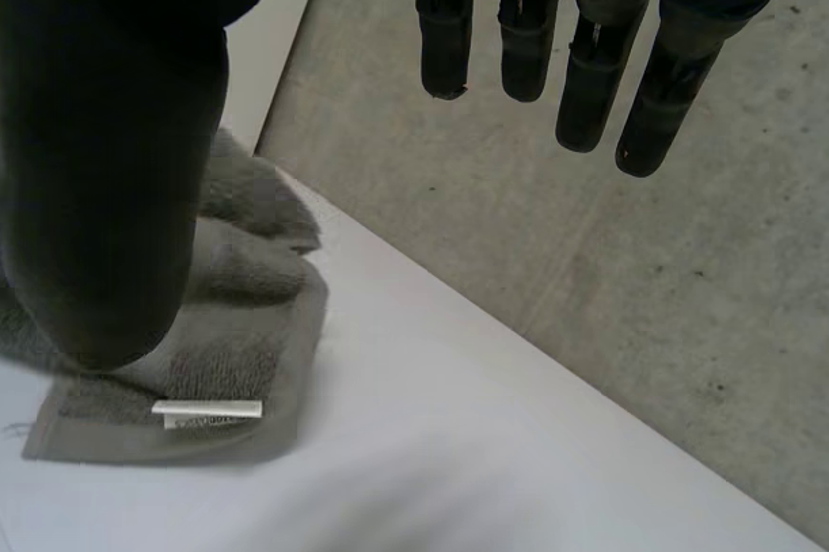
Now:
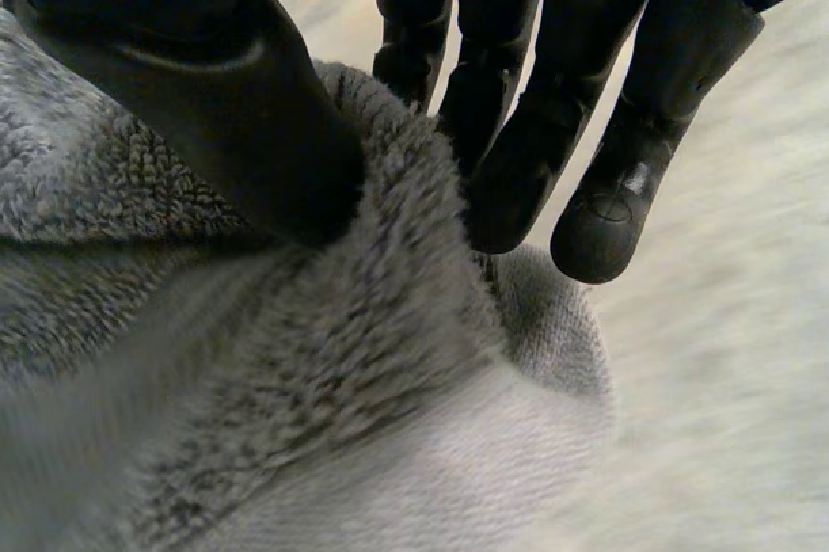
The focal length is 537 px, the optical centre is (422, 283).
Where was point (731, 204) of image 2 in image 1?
out of view
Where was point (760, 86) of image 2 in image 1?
out of view
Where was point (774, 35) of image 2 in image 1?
out of view
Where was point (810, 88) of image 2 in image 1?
out of view
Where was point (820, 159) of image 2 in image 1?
out of view
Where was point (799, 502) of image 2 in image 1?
out of view
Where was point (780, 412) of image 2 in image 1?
out of view
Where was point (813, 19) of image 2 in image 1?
out of view
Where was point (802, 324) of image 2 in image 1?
out of view
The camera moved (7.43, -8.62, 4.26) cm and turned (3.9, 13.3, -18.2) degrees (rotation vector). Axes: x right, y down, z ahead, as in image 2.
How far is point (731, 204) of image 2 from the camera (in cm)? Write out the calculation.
Same point in image 1: out of view, so can't triangulate
Depth ≈ 52.6 cm
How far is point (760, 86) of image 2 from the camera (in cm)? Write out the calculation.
Same point in image 1: out of view, so can't triangulate
Depth ≈ 53.8 cm
